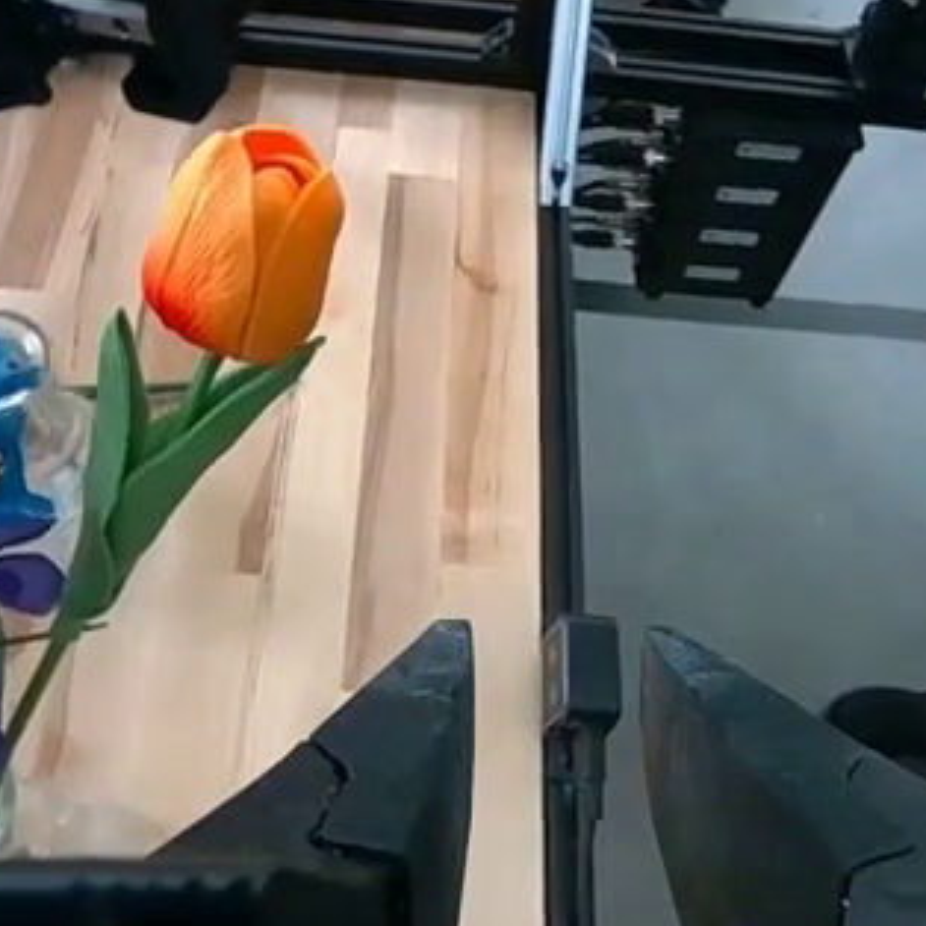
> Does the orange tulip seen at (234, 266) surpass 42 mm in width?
No.
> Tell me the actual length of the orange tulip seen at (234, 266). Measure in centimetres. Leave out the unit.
4.3
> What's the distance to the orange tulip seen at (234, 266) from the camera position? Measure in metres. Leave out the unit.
0.171
